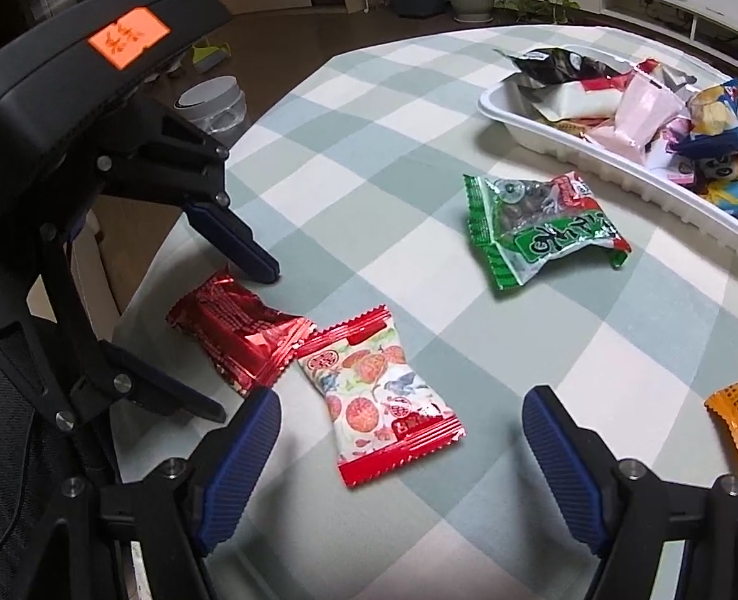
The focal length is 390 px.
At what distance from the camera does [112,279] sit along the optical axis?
3.730 feet

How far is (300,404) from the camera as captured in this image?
15.5 centimetres

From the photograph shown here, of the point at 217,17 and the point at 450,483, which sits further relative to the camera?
the point at 450,483

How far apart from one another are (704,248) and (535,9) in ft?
7.050

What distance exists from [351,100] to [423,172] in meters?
0.136

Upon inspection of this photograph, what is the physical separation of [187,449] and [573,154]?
26.2 centimetres

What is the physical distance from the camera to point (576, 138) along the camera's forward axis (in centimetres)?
18.4

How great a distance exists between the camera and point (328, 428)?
14.6cm

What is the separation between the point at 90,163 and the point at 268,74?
2179 millimetres

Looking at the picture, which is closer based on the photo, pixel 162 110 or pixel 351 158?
pixel 162 110

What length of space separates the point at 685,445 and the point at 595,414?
0.045 meters

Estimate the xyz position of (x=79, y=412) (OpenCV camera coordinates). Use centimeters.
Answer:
(-10.2, 4.0, 10.3)

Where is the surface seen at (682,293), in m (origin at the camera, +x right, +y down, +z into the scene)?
(0.155, -0.002, 0.145)

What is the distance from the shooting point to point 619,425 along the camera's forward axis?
12.2 centimetres

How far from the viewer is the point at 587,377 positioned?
13.7 centimetres

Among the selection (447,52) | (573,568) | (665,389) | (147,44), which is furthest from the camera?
(447,52)

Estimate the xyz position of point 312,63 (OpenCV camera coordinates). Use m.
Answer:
(-0.335, -1.288, 1.813)

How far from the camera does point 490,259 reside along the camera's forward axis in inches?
6.72

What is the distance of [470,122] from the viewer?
0.851 feet

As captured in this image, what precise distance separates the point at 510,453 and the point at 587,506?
0.215 ft

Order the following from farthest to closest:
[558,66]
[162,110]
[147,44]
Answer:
1. [558,66]
2. [162,110]
3. [147,44]

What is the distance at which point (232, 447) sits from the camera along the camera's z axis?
0.280 feet

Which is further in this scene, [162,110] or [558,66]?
[558,66]
